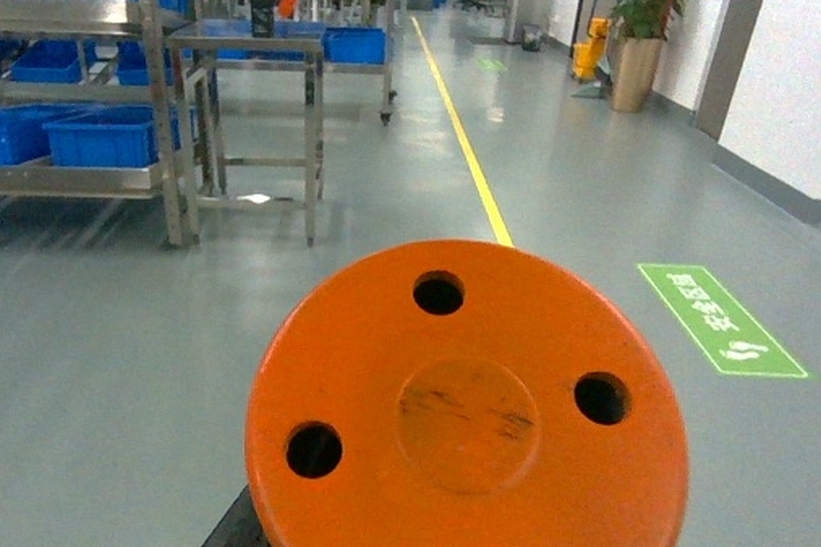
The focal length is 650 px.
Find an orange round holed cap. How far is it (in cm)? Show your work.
Position in the image: (467, 455)
Edge pixels: (246, 457), (685, 457)
Size in pixels = 685 - 246 = 439 px
Actual size ≈ 4.5 cm
Depth = focal length × actual size / size in pixels = 650 × 4.5 / 439 = 6.7 cm
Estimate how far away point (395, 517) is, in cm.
6.7
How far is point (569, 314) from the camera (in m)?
0.067
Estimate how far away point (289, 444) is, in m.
0.066
